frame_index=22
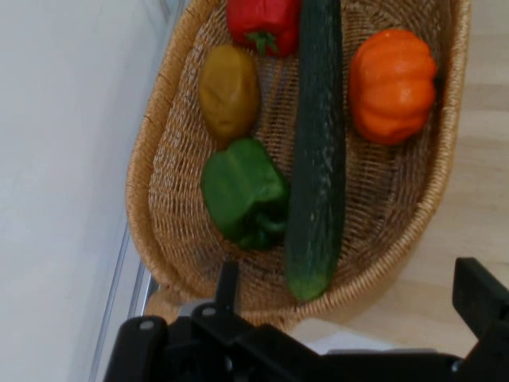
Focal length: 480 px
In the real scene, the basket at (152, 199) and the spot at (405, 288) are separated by 22.4 cm, point to point.
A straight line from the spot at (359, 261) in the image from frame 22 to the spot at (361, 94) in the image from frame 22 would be 12.4 cm long.
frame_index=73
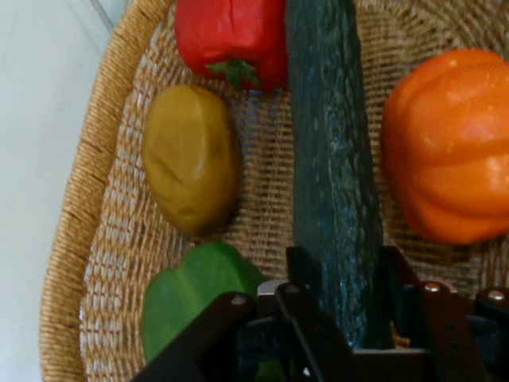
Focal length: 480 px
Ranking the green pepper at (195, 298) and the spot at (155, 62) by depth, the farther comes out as the spot at (155, 62).
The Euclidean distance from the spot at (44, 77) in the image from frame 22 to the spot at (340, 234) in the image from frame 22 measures 33.9 cm.
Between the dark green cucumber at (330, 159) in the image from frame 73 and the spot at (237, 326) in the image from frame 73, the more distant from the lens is the dark green cucumber at (330, 159) in the image from frame 73.
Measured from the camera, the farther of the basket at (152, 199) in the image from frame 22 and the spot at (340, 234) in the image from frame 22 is the basket at (152, 199) in the image from frame 22.
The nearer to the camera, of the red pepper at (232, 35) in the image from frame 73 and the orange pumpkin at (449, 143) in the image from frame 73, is the orange pumpkin.
